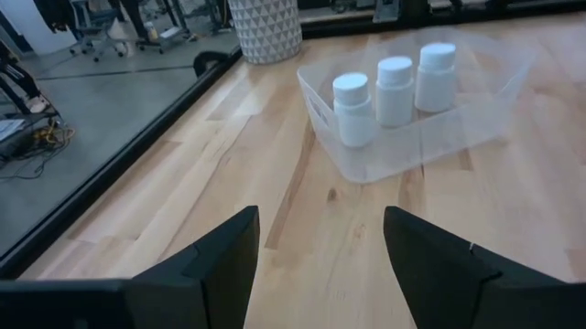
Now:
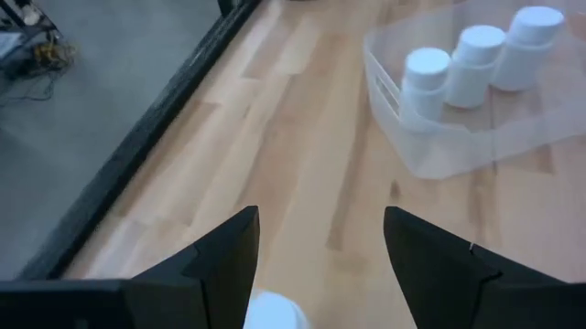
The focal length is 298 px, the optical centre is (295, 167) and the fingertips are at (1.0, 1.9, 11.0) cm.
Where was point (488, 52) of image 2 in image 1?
[401, 75]
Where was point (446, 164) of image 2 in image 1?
[378, 169]
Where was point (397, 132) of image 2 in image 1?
[332, 144]
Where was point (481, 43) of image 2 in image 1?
[393, 67]
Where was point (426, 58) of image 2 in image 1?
[348, 79]
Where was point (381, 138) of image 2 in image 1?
[321, 154]
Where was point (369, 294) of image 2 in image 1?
[303, 291]
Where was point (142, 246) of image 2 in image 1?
[86, 261]
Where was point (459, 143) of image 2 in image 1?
[388, 148]
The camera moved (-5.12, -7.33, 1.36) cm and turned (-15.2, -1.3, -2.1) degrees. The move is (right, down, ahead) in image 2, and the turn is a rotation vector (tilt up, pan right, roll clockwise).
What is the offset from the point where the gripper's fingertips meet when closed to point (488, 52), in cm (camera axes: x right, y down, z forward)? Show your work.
Match in image 1: (401, 75)
Lens distortion: small
Corrected for the turn = (401, 75) rotated by (15.2, 1.3, 2.1) degrees = (428, -18)
Shift in y = -18 - 52 = -70 px
Pixels from centre = -18 - 167 = -185 px
Depth = (focal length × move down - pixels from centre × move ahead) / shift = (298 × (-7.33) - (-185) × 1.36) / (-70) = (-2184.34 - (-251.6)) / (-70) = -1932.74 / (-70) = 27.6 cm
Right of the camera ≈ 18.1 cm
Down from the camera ≈ -10.9 cm
From the fingertips = (right, down, depth) - fingertips = (18.1, -10.9, 27.6) - (1.0, 1.9, 11.0) = (17.1, -12.8, 16.6) cm
Between the fingers? no
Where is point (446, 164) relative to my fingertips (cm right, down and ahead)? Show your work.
Match in image 1: (378, 169)
Lens distortion: small
Corrected for the turn = (378, 169) rotated by (15.2, 1.3, 2.1) degrees = (390, 91)
Shift in y = 91 - 164 = -73 px
Pixels from centre = 91 - 167 = -76 px
Depth = (focal length × move down - pixels from centre × move ahead) / shift = (298 × (-7.33) - (-76) × 1.36) / (-73) = (-2184.34 - (-103.36)) / (-73) = -2080.98 / (-73) = 28.5 cm
Right of the camera ≈ 14.6 cm
Down from the camera ≈ -0.3 cm
From the fingertips = (right, down, depth) - fingertips = (14.6, -0.3, 28.5) - (1.0, 1.9, 11.0) = (13.6, -2.2, 17.5) cm
Between the fingers? no
